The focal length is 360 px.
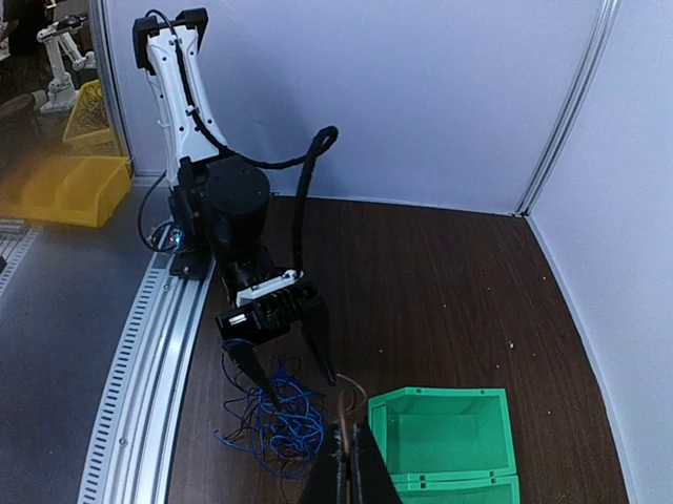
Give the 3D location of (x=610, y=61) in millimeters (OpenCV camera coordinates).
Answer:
(553, -388, 517)

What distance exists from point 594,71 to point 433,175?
45.9 centimetres

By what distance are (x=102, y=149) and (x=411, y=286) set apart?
34.77 inches

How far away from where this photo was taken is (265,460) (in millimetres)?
401

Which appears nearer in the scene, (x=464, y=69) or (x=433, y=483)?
(x=433, y=483)

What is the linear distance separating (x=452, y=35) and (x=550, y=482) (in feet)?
2.569

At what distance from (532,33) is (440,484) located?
77.7 centimetres

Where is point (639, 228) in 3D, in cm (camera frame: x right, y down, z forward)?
(53.2, -3.8, 48.1)

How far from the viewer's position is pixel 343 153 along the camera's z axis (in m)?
0.765

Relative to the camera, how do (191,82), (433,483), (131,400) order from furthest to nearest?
(131,400) → (191,82) → (433,483)

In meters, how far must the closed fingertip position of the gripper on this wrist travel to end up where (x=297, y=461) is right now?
0.388

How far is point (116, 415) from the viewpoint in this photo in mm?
401

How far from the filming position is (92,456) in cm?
35.0

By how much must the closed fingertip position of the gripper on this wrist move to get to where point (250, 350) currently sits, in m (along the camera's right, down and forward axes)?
(-0.082, 0.035, 0.211)

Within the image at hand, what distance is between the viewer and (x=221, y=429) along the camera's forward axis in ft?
1.382

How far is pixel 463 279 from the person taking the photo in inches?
25.97

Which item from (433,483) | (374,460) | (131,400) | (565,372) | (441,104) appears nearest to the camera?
(374,460)

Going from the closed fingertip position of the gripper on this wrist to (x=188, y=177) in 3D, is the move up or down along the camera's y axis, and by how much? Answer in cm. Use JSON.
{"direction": "up", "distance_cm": 13.3}

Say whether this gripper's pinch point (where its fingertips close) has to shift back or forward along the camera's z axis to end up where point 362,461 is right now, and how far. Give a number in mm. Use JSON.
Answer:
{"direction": "back", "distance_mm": 21}

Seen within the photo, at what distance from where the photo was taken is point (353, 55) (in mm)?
605

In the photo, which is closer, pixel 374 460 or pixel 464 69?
pixel 374 460

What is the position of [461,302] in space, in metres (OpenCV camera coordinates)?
(0.217, 0.097, 0.620)

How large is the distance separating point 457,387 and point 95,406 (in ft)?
1.800

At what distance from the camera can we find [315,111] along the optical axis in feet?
2.268

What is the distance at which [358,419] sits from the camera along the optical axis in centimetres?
45.6

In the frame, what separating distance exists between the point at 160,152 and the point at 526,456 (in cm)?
94.4
